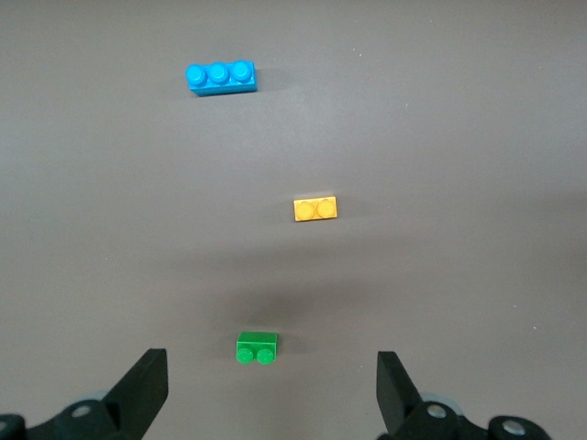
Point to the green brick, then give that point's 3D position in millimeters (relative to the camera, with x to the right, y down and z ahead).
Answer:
(256,347), at (-63, 196, 560)

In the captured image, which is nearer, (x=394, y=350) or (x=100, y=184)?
(x=100, y=184)

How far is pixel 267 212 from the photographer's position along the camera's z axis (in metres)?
0.567

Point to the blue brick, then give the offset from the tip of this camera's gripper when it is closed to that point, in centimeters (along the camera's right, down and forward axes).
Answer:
[221, 76], offset (-9.2, -26.5, 32.1)

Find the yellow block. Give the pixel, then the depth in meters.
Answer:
(316, 210), 0.528 meters

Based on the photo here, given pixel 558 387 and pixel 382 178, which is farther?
pixel 558 387

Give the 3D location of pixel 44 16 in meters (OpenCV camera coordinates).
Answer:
(-0.371, -0.307, 0.521)

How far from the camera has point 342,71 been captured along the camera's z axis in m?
0.535

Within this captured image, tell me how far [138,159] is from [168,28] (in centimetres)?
20.1

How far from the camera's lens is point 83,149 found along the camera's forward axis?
21.67 inches

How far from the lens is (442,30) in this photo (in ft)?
1.727

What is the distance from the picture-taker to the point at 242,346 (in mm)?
558

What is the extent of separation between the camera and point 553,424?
24.63 inches

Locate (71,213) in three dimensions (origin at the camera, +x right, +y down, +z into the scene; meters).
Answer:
(-0.361, -0.017, 0.565)

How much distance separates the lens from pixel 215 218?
56.8 cm

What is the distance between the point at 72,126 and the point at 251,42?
305mm

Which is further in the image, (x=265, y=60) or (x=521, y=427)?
(x=265, y=60)

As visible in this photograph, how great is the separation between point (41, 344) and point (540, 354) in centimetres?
85.2

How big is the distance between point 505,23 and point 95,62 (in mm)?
617

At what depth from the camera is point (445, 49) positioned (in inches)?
20.89
